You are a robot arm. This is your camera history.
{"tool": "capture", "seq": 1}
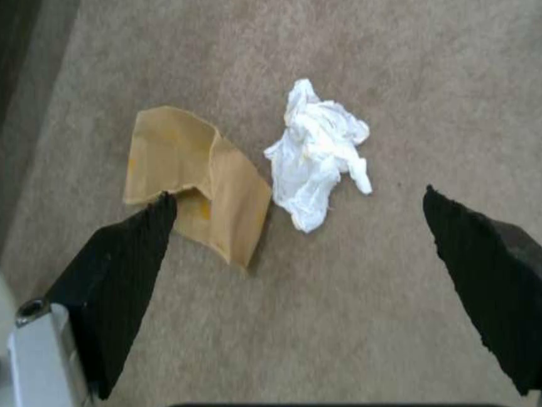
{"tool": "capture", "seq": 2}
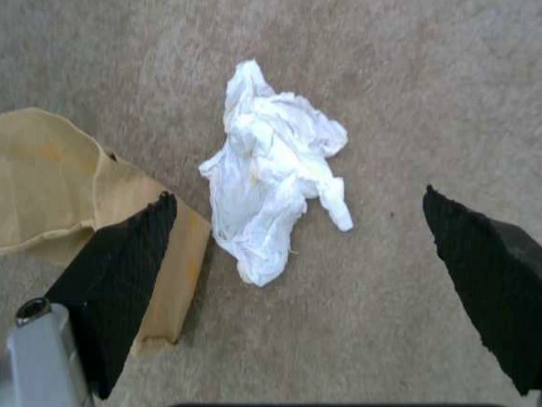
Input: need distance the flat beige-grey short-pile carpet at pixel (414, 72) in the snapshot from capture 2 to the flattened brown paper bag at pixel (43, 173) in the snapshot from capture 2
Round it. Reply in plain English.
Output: Roughly 10 inches.
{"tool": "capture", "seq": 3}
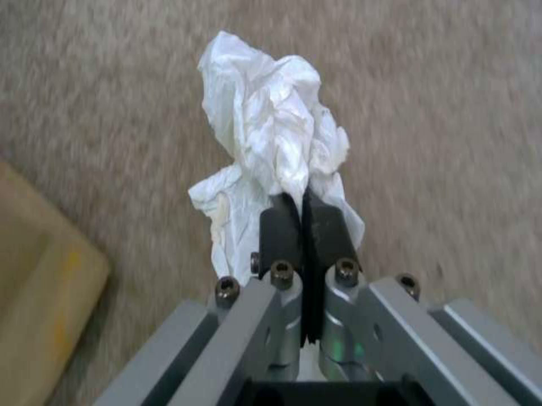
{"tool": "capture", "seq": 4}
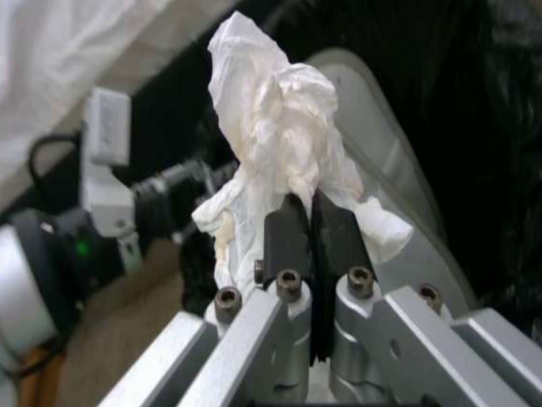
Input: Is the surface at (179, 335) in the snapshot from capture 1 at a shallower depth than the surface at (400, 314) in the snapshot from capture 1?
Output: No.
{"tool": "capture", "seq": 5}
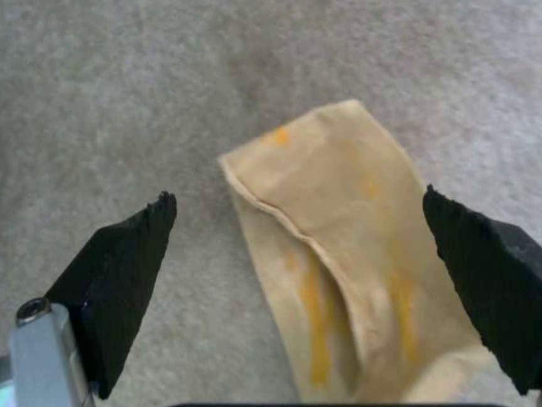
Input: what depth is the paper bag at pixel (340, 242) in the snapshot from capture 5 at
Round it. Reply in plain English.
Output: Roughly 8 inches from the viewpoint.
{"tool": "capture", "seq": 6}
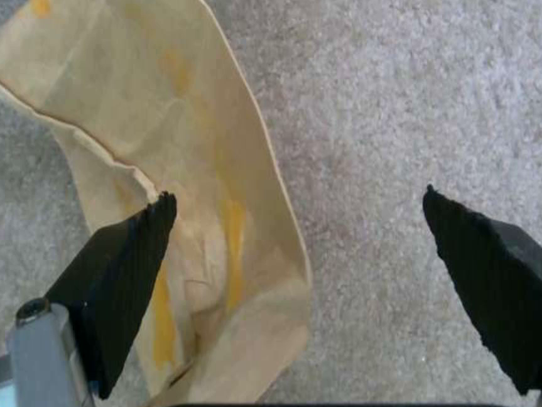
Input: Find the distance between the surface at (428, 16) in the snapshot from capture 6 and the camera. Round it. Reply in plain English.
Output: I'd say 7 inches.
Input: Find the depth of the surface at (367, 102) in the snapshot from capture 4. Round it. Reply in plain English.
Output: I'd say 10 inches.
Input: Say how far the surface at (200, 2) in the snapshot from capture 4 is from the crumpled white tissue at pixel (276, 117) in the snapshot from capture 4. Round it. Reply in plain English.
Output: It comes to 12 inches.
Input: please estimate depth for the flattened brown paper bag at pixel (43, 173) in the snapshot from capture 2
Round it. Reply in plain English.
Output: Close to 8 inches.
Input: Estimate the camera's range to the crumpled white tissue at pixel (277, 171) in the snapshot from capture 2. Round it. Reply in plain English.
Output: The depth is 8 inches.
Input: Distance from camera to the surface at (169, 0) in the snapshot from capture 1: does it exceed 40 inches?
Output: No.
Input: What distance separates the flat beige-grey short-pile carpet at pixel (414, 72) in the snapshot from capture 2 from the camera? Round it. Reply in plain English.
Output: The flat beige-grey short-pile carpet at pixel (414, 72) in the snapshot from capture 2 sits about 7 inches away.
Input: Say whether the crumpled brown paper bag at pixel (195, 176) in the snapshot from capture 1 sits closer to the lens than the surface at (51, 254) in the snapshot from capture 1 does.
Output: Yes.
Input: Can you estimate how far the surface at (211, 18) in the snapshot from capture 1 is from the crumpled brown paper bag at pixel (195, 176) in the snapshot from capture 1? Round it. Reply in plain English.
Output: It comes to 7 inches.
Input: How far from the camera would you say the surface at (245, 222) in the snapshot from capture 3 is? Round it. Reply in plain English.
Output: It's roughly 5 inches from the lens.
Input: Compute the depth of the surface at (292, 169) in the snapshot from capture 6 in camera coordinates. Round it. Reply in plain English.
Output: Around 7 inches.
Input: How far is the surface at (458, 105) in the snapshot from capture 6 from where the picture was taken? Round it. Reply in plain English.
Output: It's roughly 7 inches from the lens.
